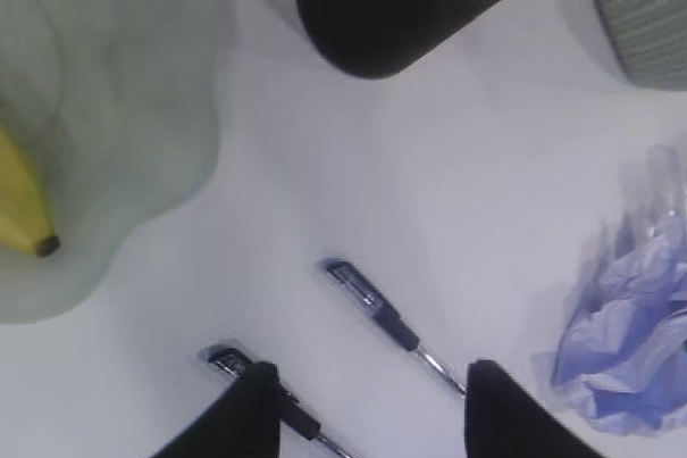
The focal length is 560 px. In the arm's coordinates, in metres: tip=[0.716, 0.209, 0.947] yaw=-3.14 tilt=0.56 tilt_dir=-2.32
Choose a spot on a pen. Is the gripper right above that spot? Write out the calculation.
Pen: at (225, 358)
Spot straight below the gripper: (234, 325)
Gap right in the picture: about -0.005 m
Gap up in the picture: about -0.016 m
Picture right, in the arm's axes = (cos(yaw), sin(yaw)) = (cos(-3.14), sin(-3.14)) = (-1.000, -0.002)
Picture up, in the arm's axes = (-sin(yaw), cos(yaw)) = (0.002, -1.000)
Move = gap right * picture right + gap up * picture up = -0.005 * (-1.000, -0.002) + (-0.016) * (0.002, -1.000) = (0.005, 0.016) m
New position = tip + move = (0.716, 0.209) + (0.005, 0.016) = (0.721, 0.225) m
Length of the move = sqrt(0.005^2 + 0.016^2) = 0.017 m
Lined up (within 0.02 m)? 0.017 < 0.02, so yes
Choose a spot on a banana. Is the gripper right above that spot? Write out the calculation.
Banana: at (26, 224)
Spot straight below the gripper: (234, 325)
Gap right in the picture: about -0.085 m
Gap up in the picture: about 0.043 m
Picture right, in the arm's axes = (cos(yaw), sin(yaw)) = (cos(-3.14), sin(-3.14)) = (-1.000, -0.002)
Picture up, in the arm's axes = (-sin(yaw), cos(yaw)) = (0.002, -1.000)
Move = gap right * picture right + gap up * picture up = -0.085 * (-1.000, -0.002) + 0.043 * (0.002, -1.000) = (0.085, -0.043) m
New position = tip + move = (0.716, 0.209) + (0.085, -0.043) = (0.801, 0.166) m
Length of the move = sqrt(0.085^2 + (-0.043)^2) = 0.095 m
Lined up (within 0.02 m)? 0.095 >= 0.02, so no
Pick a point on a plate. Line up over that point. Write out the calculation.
Plate: at (107, 80)
Spot straight below the gripper: (234, 325)
Gap right in the picture: about -0.060 m
Gap up in the picture: about 0.111 m
Picture right, in the arm's axes = (cos(yaw), sin(yaw)) = (cos(-3.14), sin(-3.14)) = (-1.000, -0.002)
Picture up, in the arm's axes = (-sin(yaw), cos(yaw)) = (0.002, -1.000)
Move = gap right * picture right + gap up * picture up = -0.060 * (-1.000, -0.002) + 0.111 * (0.002, -1.000) = (0.060, -0.111) m
New position = tip + move = (0.716, 0.209) + (0.060, -0.111) = (0.776, 0.098) m
Length of the move = sqrt(0.060^2 + (-0.111)^2) = 0.126 m
Already lined up (within 0.02 m)? 0.126 >= 0.02, so no
